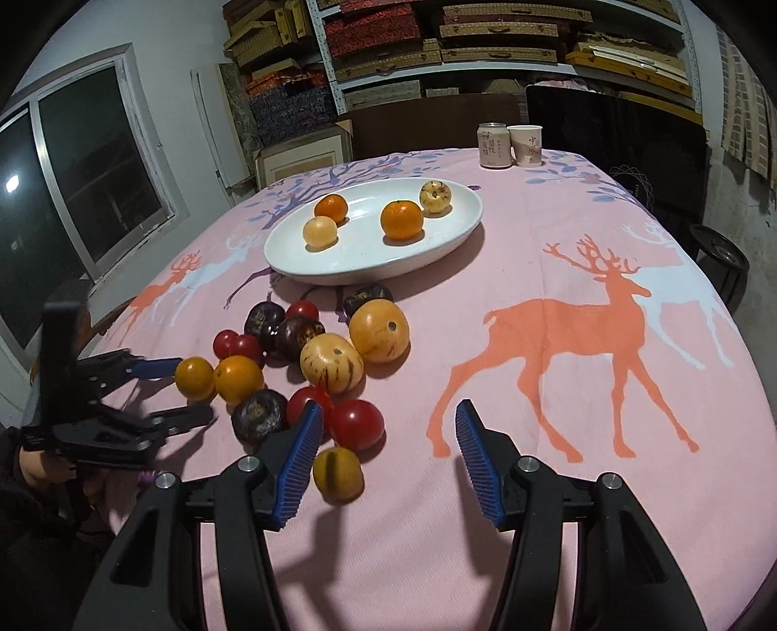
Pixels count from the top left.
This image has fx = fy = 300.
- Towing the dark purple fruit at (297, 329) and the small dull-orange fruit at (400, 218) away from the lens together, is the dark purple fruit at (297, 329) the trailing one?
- Yes
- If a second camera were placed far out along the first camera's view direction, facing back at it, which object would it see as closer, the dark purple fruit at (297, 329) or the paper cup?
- The paper cup
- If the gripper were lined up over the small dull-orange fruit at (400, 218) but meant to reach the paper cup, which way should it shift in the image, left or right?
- Right
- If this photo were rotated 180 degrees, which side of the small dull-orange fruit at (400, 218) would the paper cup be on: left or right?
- Left
